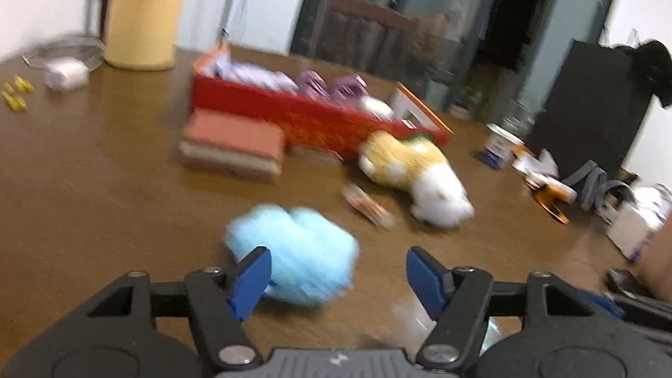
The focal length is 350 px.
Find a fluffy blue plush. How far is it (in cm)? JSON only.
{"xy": [314, 255], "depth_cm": 22.0}
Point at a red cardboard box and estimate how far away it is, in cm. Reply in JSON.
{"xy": [309, 123], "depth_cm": 40.6}
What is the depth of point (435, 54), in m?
2.287
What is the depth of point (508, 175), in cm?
60.3
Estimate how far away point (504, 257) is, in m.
0.353
